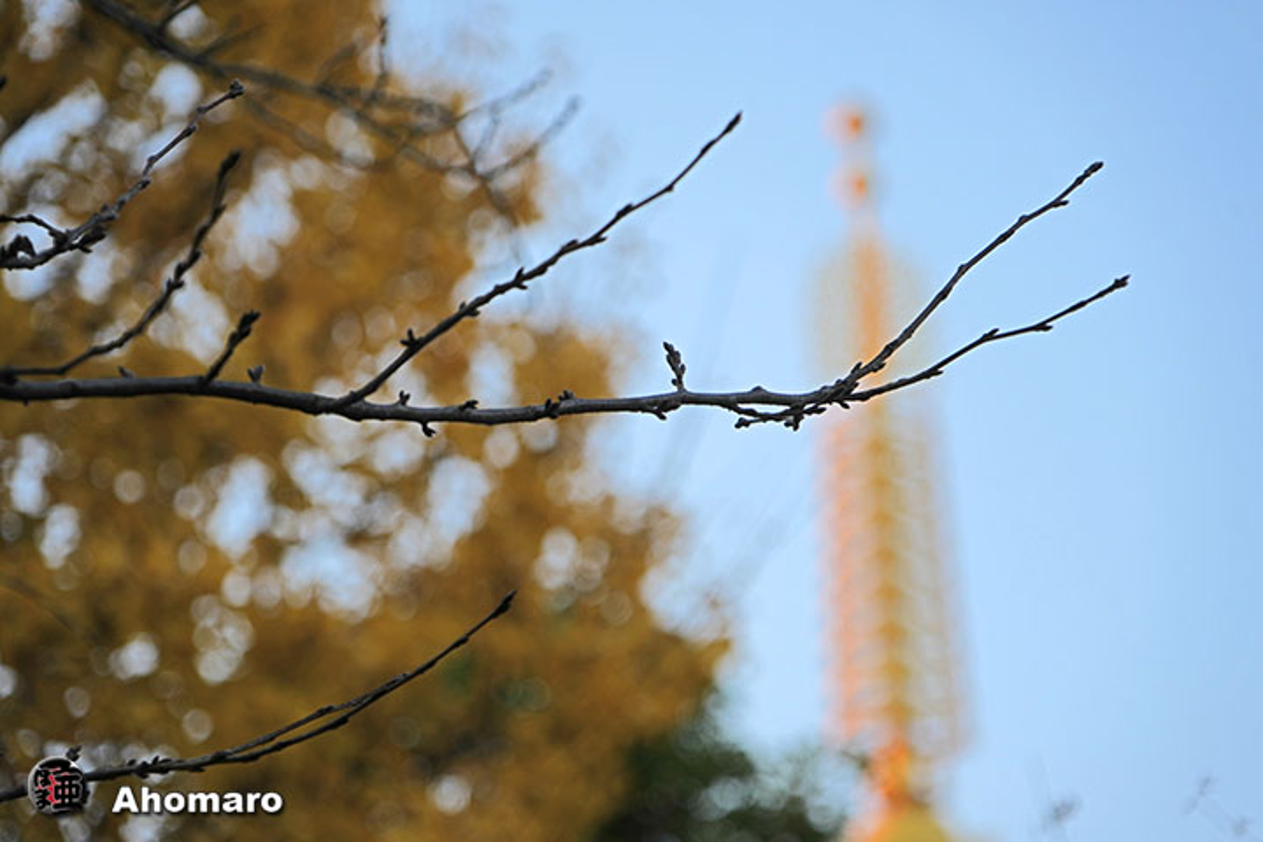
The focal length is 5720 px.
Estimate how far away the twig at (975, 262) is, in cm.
370.0
